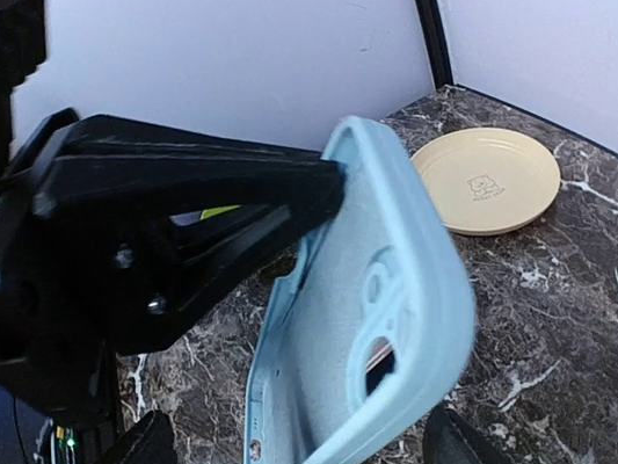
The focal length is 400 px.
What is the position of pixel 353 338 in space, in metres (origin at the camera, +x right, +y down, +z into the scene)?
(0.010, 0.024, 0.086)

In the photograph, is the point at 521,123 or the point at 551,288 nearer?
the point at 551,288

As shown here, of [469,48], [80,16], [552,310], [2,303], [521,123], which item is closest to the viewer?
[2,303]

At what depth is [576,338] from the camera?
11.67 inches

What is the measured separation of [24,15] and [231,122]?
56.7cm

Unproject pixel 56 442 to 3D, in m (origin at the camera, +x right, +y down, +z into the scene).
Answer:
(-0.322, 0.270, 0.389)

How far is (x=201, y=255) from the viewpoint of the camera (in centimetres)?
12.4

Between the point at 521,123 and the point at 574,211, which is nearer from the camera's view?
the point at 574,211

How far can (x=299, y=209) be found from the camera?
0.111 metres

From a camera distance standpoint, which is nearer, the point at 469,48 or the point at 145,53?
the point at 145,53

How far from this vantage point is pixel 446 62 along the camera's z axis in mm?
692

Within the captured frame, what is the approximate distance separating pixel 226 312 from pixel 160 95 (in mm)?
336

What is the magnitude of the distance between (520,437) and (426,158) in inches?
14.64

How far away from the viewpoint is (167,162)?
0.093m

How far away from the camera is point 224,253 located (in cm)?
11.9

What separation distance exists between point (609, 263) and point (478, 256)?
14.7cm

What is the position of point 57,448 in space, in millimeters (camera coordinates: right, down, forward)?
(-317, 275, 382)

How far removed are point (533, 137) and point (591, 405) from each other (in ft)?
1.268

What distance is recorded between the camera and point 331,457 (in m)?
0.066

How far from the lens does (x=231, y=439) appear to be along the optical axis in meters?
0.344

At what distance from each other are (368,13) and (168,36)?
339 mm

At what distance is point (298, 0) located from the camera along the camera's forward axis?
557mm

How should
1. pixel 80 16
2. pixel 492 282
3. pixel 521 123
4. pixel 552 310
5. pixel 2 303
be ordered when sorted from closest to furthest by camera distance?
pixel 2 303, pixel 552 310, pixel 492 282, pixel 80 16, pixel 521 123
